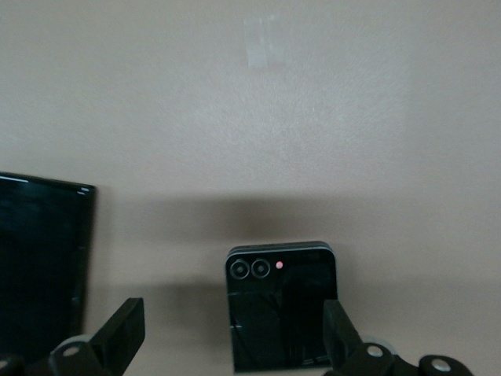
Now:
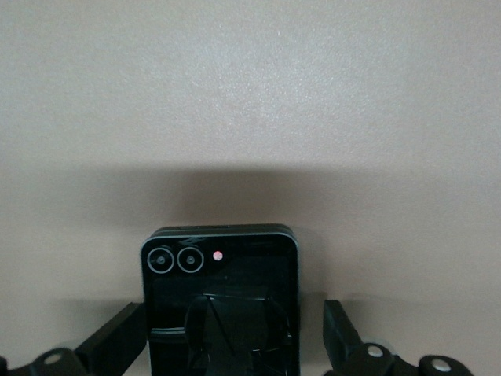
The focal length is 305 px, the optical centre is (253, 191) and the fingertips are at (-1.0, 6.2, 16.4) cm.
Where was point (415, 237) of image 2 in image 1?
[420, 246]
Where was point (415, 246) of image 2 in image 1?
[420, 253]
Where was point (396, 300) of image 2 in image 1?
[409, 294]
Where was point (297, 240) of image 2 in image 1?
[334, 252]
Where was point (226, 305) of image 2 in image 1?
[287, 301]
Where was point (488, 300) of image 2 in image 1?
[482, 292]
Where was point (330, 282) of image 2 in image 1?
[359, 282]
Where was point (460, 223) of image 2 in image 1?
[453, 235]
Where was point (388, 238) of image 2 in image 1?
[400, 248]
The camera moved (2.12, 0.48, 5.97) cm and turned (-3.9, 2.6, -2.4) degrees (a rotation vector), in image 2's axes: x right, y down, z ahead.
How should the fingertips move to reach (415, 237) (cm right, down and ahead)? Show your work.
In image 1: (420, 246)
Lens distortion: small
With the camera's turn undone = (420, 246) rotated by (3.9, -2.6, 2.4) degrees = (399, 230)
Disparity in x = 399 - 415 = -16 px
Pixels from centre = 399 - 253 = 146 px
Depth = (focal length · move right - pixels from centre · move ahead) / disparity = (305 · 2.12 - 146 · 5.97) / (-16) = (646.6 - 871.62) / (-16) = -225.02 / (-16) = 14.1 cm
Right of the camera = (x - centre x) · depth / focal length = (415 - 253) · 14.1 / 305 = 7.5 cm
Down from the camera = (y - centre y) · depth / focal length = (237 - 191) · 14.1 / 305 = 2.1 cm
Offset = (right, down, depth) - fingertips = (7.5, 2.1, 14.1) - (-1.0, 6.2, 16.4) = (8.5, -4.1, -2.3) cm
Between the fingers? no
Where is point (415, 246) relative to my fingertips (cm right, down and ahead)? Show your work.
In image 1: (420, 253)
Lens distortion: small, but the point shifts too little to triangulate reliably
Depth by eye ≈ 14.6 cm
Right of the camera = (x - centre x) · depth / focal length = (415 - 253) · 14.6 / 305 = 7.8 cm
Down from the camera = (y - centre y) · depth / focal length = (246 - 191) · 14.6 / 305 = 2.6 cm
Offset = (right, down, depth) - fingertips = (7.8, 2.6, 14.6) - (-1.0, 6.2, 16.4) = (8.8, -3.6, -1.8) cm
Between the fingers? no
